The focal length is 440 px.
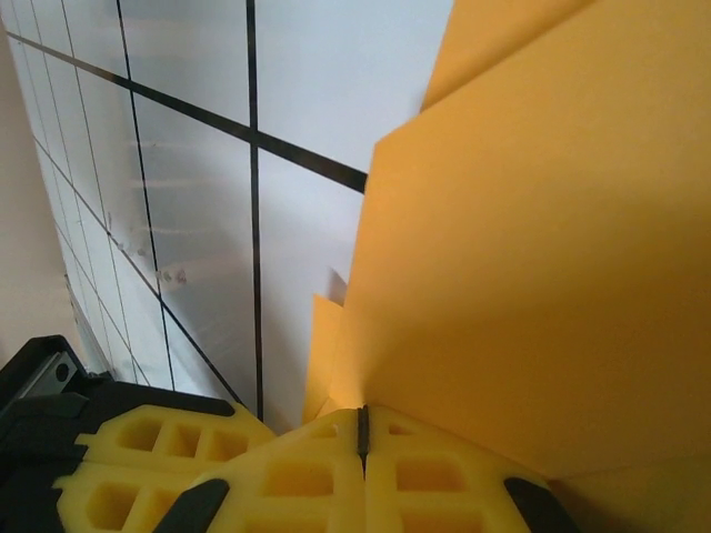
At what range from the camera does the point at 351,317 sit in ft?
0.29

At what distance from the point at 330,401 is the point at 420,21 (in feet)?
0.27

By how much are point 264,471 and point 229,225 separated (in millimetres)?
83

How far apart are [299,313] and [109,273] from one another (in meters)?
0.26

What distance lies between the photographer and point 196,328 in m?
0.18

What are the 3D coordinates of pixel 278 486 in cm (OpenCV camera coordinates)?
(-1.2, 3.3, 6.7)

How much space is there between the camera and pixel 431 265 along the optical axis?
7.0 centimetres

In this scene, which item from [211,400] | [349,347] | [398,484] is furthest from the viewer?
[211,400]

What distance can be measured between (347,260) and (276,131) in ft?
0.11

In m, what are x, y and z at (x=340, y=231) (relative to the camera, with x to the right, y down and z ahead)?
(-0.003, -0.008, 0.090)

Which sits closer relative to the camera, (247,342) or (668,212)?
(668,212)

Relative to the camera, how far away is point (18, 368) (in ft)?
0.45

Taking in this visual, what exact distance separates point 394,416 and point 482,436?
0.056 feet

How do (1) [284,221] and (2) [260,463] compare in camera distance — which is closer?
(2) [260,463]

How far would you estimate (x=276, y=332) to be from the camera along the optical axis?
0.12 m

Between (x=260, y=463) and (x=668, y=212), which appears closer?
(x=668, y=212)

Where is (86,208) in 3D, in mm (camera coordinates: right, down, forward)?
(-203, -48, 328)

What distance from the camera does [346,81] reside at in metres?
0.08

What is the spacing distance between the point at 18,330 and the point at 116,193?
507 millimetres

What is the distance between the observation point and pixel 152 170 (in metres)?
0.18

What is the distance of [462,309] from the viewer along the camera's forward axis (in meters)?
0.07

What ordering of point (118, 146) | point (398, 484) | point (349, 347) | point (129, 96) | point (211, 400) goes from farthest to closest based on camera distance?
1. point (118, 146)
2. point (129, 96)
3. point (211, 400)
4. point (349, 347)
5. point (398, 484)

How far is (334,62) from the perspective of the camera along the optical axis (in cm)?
7.8
